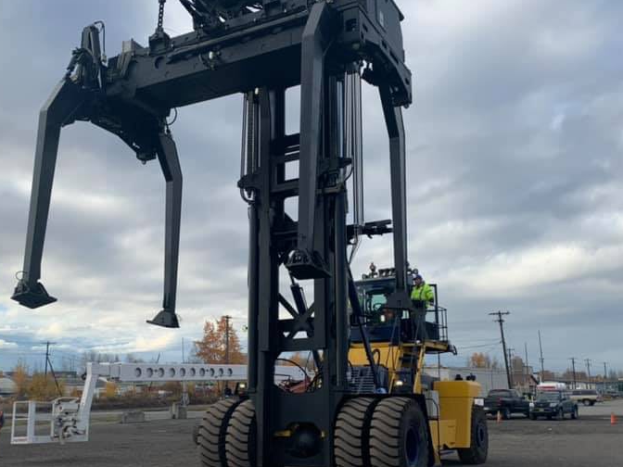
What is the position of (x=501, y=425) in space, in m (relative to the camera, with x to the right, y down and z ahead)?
(8.32, 8.44, 30.24)

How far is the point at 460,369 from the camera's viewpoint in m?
60.0

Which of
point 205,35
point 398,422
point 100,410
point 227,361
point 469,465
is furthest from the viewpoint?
point 227,361

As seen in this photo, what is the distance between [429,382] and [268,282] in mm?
4431

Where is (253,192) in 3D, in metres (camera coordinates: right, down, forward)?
(-0.97, -0.69, 11.66)

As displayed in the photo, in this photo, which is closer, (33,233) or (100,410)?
(33,233)

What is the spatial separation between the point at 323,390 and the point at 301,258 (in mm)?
2311

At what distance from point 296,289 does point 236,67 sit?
3.73 m

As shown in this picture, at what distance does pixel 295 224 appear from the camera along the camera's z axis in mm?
11419

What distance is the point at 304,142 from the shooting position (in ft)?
32.4

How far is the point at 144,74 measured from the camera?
38.8ft

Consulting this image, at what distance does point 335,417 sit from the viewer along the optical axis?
1017 cm

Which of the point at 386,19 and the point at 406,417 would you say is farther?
the point at 386,19

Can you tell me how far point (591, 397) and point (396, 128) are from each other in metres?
60.0

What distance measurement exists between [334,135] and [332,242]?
6.02 feet

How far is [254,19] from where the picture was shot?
1112 centimetres

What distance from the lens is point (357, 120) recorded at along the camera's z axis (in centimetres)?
1230

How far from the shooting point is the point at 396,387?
12.1m

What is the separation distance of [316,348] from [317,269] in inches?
67.1

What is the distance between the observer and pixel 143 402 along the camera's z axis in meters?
60.5

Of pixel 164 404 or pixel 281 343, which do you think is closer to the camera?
pixel 281 343

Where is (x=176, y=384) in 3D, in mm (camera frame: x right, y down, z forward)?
(-13358, 15003, 67883)

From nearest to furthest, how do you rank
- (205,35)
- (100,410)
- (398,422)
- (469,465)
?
(398,422) < (205,35) < (469,465) < (100,410)
